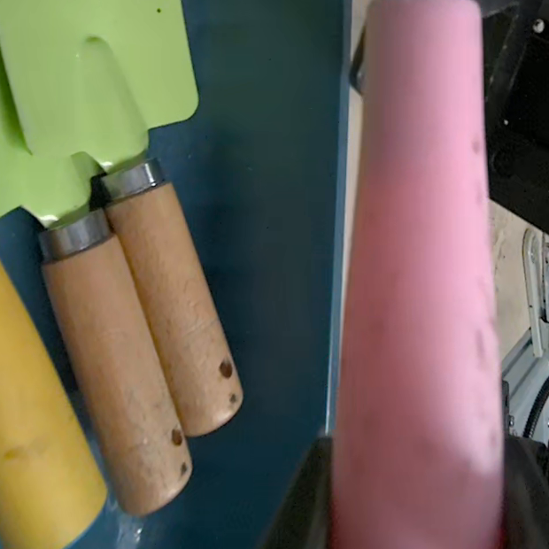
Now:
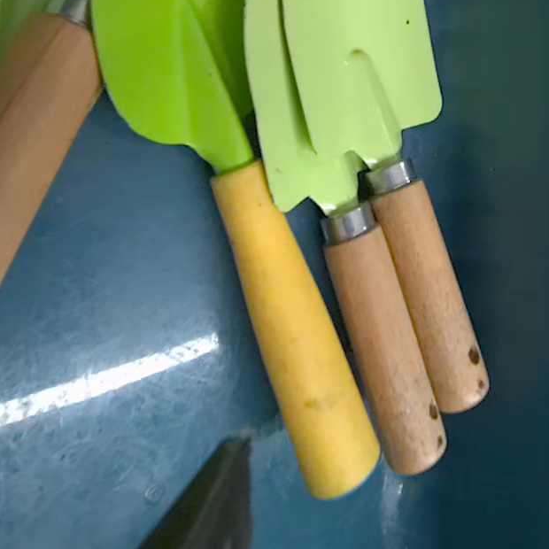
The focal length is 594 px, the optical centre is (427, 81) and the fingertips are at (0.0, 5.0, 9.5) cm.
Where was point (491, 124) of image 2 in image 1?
[251, 123]
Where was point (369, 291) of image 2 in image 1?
[99, 310]
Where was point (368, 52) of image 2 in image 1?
[108, 40]
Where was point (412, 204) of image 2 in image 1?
[157, 209]
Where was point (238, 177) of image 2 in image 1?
out of view
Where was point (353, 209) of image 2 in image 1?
[81, 218]
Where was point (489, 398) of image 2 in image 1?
[242, 412]
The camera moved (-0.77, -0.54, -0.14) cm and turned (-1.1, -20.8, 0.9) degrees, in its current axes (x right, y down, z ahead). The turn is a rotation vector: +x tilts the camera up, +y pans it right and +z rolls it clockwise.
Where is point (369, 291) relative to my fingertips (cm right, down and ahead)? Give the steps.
Match in image 1: (99, 310)
Lens distortion: small
Without the rotation = (99, 310) rotated by (1.1, 20.8, -0.9) degrees = (347, 275)
Parallax in x = 347 - 369 = -22 px
Pixels from centre = 347 - 427 = -80 px
Depth = (focal length * move right - pixels from centre * move ahead) / parallax = (594 * (-0.77) - (-80) * (-0.14)) / (-22) = (-457.38 - 11.2) / (-22) = -468.58 / (-22) = 21.3 cm
Right of the camera: about -2.1 cm
Down from the camera: about 7.0 cm
From the fingertips = (right, down, depth) - fingertips = (-2.1, 7.0, 21.3) - (0.0, 5.0, 9.5) = (-2.1, 2.0, 11.8) cm
Would the fingertips close on that exact spot? no
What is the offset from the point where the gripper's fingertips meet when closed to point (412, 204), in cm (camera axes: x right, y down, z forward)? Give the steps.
Match in image 1: (157, 209)
Lens distortion: small
Without the rotation = (157, 209) rotated by (1.1, 20.8, -0.9) degrees = (391, 189)
Parallax in x = 391 - 412 = -21 px
Pixels from centre = 391 - 427 = -36 px
Depth = (focal length * move right - pixels from centre * move ahead) / parallax = (594 * (-0.77) - (-36) * (-0.14)) / (-21) = (-457.38 - 5.04) / (-21) = -462.42 / (-21) = 22.0 cm
Right of the camera: about -0.6 cm
Down from the camera: about 4.3 cm
From the fingertips = (right, down, depth) - fingertips = (-0.6, 4.3, 22.0) - (0.0, 5.0, 9.5) = (-0.6, -0.7, 12.5) cm
Would the fingertips close on that exact spot? no
